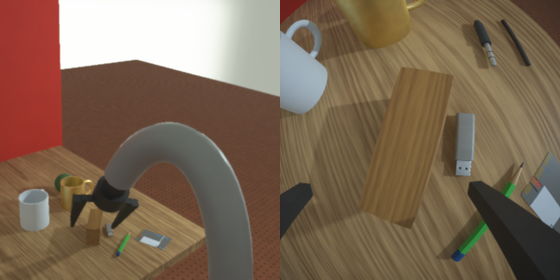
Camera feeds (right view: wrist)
Q: Work out how far the mug at (287, 71) is from the camera's viewpoint. Measure in metres.
A: 0.109 m or so.
Q: How far forward of the tool tip is the driver bit, along the tool axis? Measure in metres.
A: 0.064 m ahead.
Q: Relative move from jaws to the USB stick? Measure in metres.
A: To get to the USB stick: 0.059 m right, 0.020 m up and 0.035 m forward.
Q: What's the fingertip-to-target distance if the target is the plug? Measure in metres.
A: That's about 0.167 m.
Q: What is the vertical displacement of the driver bit from the gripper axis in the gripper frame? Measure in metres.
A: Approximately 0.129 m up.
Q: To get the tool pointing straight at the mug at (287, 71), which way do I go and by how much? Measure in metres.
A: The move is 0.101 m left and 0.088 m up.
Q: teleop check: sideways distance from claw to the driver bit? Measure in metres.
A: Looks like 0.141 m right.
